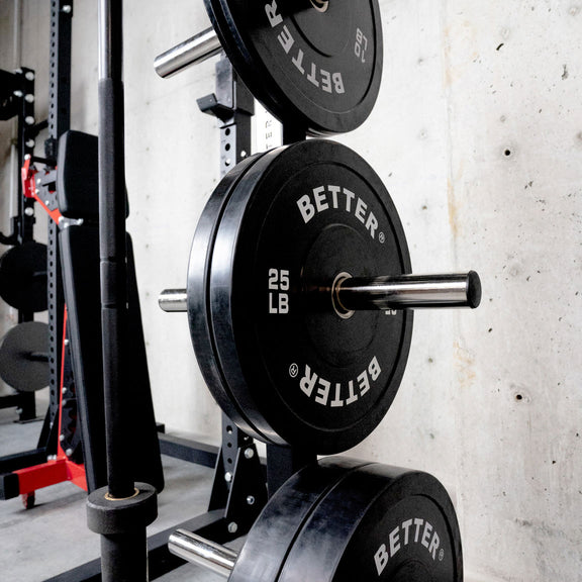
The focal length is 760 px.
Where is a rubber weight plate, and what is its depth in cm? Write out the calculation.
Position in the image: (294, 295)
Edges: (303, 143), (312, 450)
Span in pixels = √((312 - 303)² + (450 - 143)²) = 307 px
True span ≈ 46.4 cm
Distance = focal length · true span / span in pixels = 760 · 46.4 / 307 = 114.9 cm
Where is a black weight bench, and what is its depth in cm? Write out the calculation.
Position in the image: (90, 322)
Edges: (69, 131), (135, 480)
Span in pixels = √((135 - 69)² + (480 - 131)²) = 355 px
True span ≈ 101.5 cm
Distance = focal length · true span / span in pixels = 760 · 101.5 / 355 = 217.3 cm
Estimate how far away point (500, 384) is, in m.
1.689
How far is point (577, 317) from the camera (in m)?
1.575
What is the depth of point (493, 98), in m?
1.718
